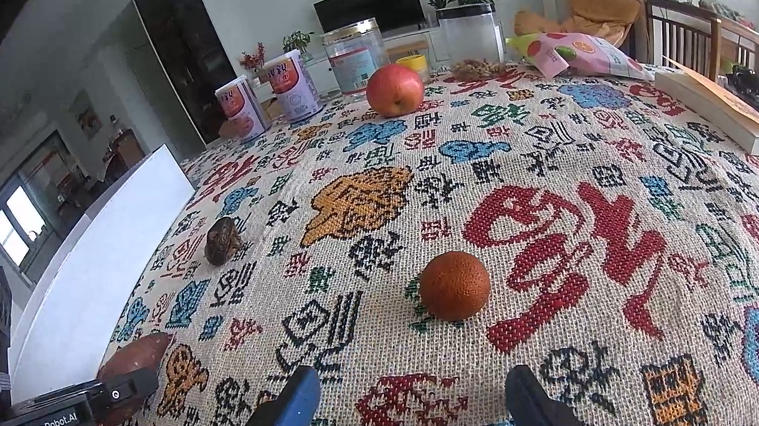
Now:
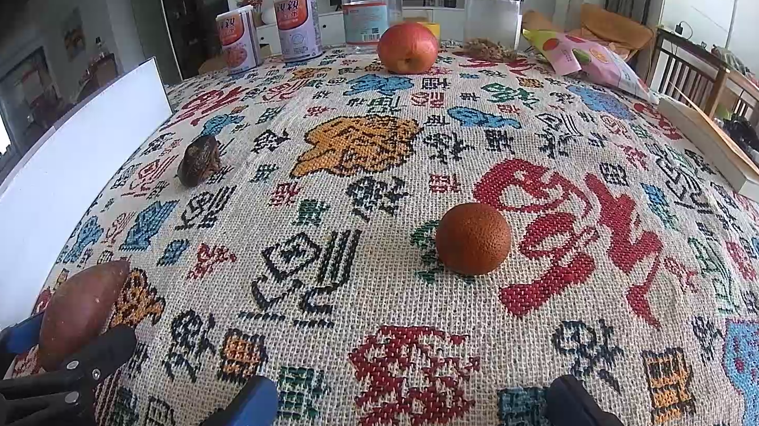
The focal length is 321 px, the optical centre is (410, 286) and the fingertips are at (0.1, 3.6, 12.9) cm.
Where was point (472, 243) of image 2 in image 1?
[449, 294]
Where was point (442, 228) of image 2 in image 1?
[424, 282]
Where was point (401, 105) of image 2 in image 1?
[395, 153]
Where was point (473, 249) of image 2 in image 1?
[451, 299]
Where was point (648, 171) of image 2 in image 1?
[646, 161]
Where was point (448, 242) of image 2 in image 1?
[429, 295]
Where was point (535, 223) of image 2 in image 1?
[523, 253]
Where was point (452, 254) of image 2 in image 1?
[433, 305]
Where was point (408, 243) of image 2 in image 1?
[402, 297]
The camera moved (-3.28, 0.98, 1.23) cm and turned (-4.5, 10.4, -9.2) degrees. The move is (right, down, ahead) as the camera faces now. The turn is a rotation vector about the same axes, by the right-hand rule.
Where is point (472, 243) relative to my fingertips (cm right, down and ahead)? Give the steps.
In image 1: (449, 294)
Lens distortion: small
Corrected for the turn = (449, 294) rotated by (4.5, -10.4, 9.2) degrees = (391, 270)
Disparity in x = 391 − 472 = -81 px
Pixels from centre = 391 − 410 = -19 px
Depth = (focal length × move right − pixels from centre × move ahead) ÷ disparity = (321 × (-3.28) − (-19) × 1.23) ÷ (-81) = (-1052.88 − (-23.37)) ÷ (-81) = -1029.51 ÷ (-81) = 12.7 cm
Right of the camera = (x − centre x) × depth ÷ focal length = (472 − 410) × 12.7 ÷ 321 = 2.5 cm
Down from the camera = (y − centre y) × depth ÷ focal length = (243 − 286) × 12.7 ÷ 321 = -1.7 cm
From the fingertips = (right, down, depth) − fingertips = (2.5, -1.7, 12.7) − (0.1, 3.6, 12.9) = (2.4, -5.3, -0.2) cm
Between the fingers? no
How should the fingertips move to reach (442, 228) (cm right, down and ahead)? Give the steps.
In image 1: (424, 282)
Lens distortion: small
Corrected for the turn = (424, 282) rotated by (4.5, -10.4, 9.2) degrees = (368, 254)
Disparity in x = 368 − 442 = -74 px
Pixels from centre = 368 − 410 = -42 px
Depth = (focal length × move right − pixels from centre × move ahead) ÷ disparity = (321 × (-3.28) − (-42) × 1.23) ÷ (-74) = (-1052.88 − (-51.66)) ÷ (-74) = -1001.22 ÷ (-74) = 13.5 cm
Right of the camera = (x − centre x) × depth ÷ focal length = (442 − 410) × 13.5 ÷ 321 = 1.3 cm
Down from the camera = (y − centre y) × depth ÷ focal length = (228 − 286) × 13.5 ÷ 321 = -2.4 cm
From the fingertips = (right, down, depth) − fingertips = (1.3, -2.4, 13.5) − (0.1, 3.6, 12.9) = (1.2, -6.0, 0.6) cm
Between the fingers? no
